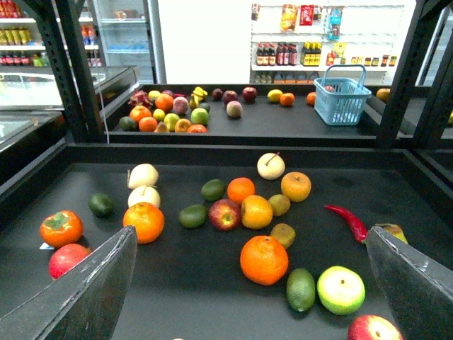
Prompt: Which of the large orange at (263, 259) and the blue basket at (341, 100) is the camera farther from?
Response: The blue basket.

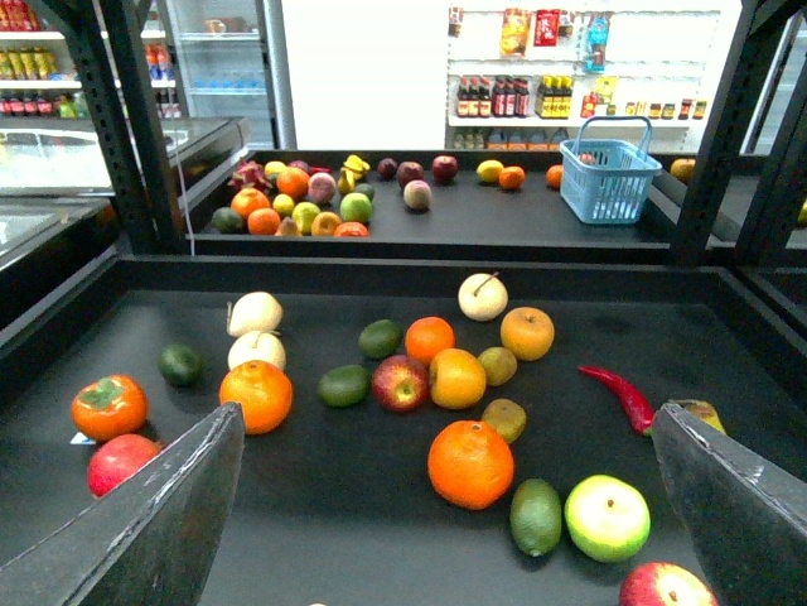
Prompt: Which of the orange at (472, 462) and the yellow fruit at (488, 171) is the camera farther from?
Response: The yellow fruit.

